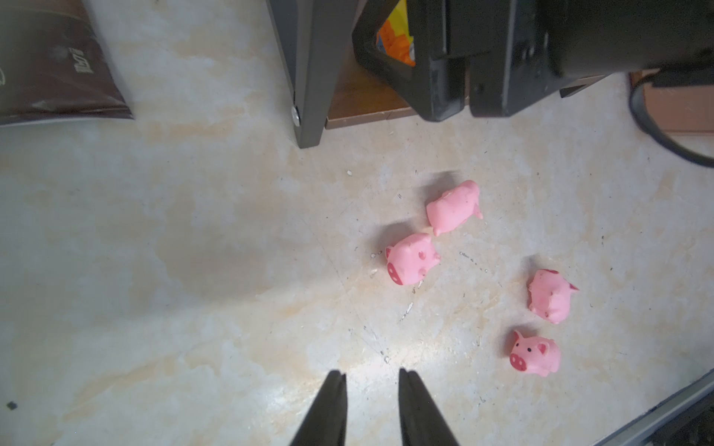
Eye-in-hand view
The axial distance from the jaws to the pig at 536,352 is 8cm.
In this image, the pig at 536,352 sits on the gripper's right.
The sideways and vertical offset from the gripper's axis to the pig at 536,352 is 15cm to the right and 9cm down.
